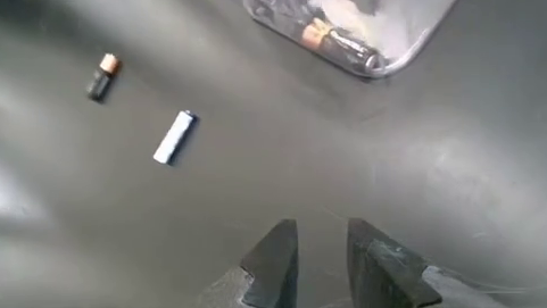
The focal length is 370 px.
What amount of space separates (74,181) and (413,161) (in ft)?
0.936

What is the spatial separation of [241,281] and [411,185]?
6.42 inches

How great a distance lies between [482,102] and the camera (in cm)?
20.1

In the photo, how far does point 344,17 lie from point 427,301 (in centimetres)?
22.3

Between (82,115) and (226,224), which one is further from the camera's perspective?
(82,115)

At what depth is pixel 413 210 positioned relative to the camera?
0.203 m

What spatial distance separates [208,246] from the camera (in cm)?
25.5

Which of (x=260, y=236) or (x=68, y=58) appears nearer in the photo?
(x=260, y=236)

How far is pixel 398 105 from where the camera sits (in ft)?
0.725

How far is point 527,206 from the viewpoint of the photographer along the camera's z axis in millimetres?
180

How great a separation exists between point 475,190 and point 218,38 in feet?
0.707

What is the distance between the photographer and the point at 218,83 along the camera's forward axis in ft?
0.940

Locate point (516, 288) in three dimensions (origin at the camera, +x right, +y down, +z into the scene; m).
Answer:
(0.119, 0.066, 0.173)

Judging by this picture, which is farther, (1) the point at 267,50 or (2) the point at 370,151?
(1) the point at 267,50

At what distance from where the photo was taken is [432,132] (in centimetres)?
20.9

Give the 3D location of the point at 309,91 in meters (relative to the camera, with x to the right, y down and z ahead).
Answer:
(0.025, -0.042, 0.250)

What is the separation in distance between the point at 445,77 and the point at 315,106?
3.14 inches

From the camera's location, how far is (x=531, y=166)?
0.183 m

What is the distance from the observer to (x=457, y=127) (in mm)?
203

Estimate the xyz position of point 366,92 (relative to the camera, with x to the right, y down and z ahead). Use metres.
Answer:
(0.058, -0.038, 0.232)

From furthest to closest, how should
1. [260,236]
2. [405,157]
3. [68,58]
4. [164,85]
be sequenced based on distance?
[68,58] > [164,85] > [260,236] > [405,157]

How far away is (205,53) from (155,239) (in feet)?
0.493

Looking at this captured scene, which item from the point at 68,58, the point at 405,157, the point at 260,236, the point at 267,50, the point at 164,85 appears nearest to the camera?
the point at 405,157
